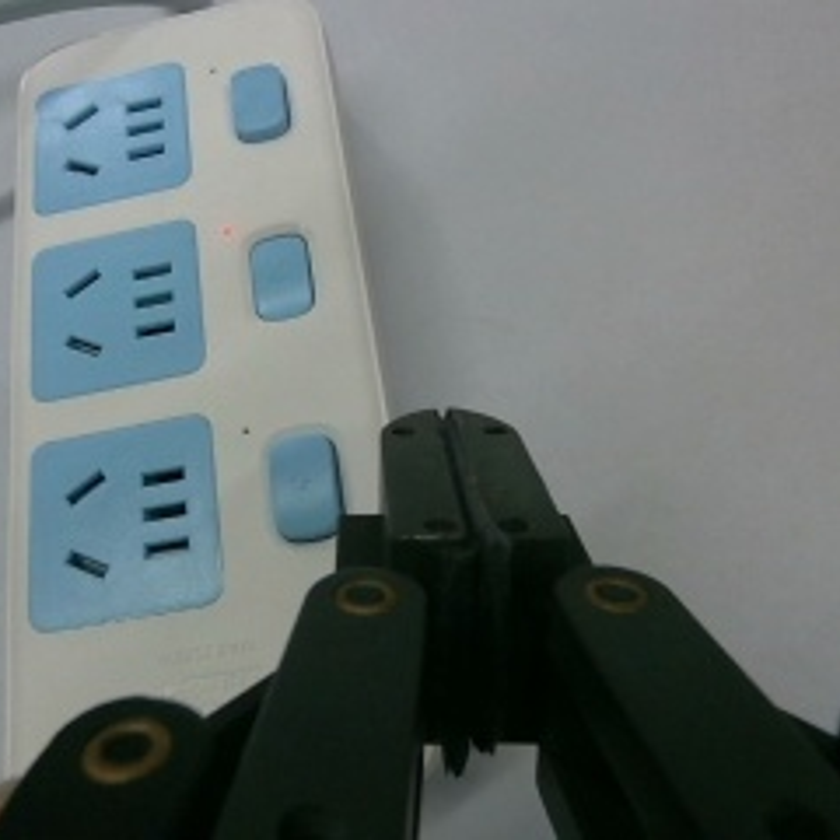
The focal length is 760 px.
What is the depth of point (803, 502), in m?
0.151
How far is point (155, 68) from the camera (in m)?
0.168
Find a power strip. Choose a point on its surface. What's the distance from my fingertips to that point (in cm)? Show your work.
Where the fingertips would meet: pixel (446, 471), depth: about 11.4 cm
Power strip: pixel (169, 351), depth: about 14.4 cm
Ahead = object depth - fingertip depth = 14.4 - 11.4 = 3.0 cm
Right of the fingertips: about -5.0 cm
Down from the fingertips: about -2.1 cm
Straight-line distance = sqrt(ahead^2 + right^2 + down^2) = sqrt(3.0^2 + (-5.0)^2 + (-2.1)^2) = 6.2 cm
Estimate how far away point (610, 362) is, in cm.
16.6
